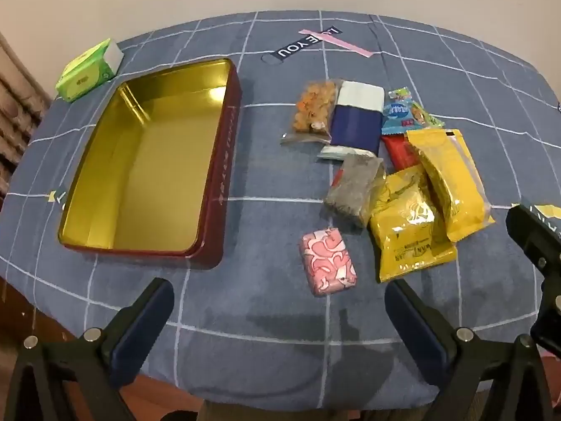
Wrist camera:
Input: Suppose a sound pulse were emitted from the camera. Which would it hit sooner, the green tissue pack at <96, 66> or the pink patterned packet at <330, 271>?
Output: the pink patterned packet
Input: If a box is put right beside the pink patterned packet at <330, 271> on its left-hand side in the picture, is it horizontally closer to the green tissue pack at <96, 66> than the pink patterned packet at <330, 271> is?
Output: yes
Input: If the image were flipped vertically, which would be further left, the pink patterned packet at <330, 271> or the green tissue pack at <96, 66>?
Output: the green tissue pack
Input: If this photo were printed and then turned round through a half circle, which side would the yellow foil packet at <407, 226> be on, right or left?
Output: left
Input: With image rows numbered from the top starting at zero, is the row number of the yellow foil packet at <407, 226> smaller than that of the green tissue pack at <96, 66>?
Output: no
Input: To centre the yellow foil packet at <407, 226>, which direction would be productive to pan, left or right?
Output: right
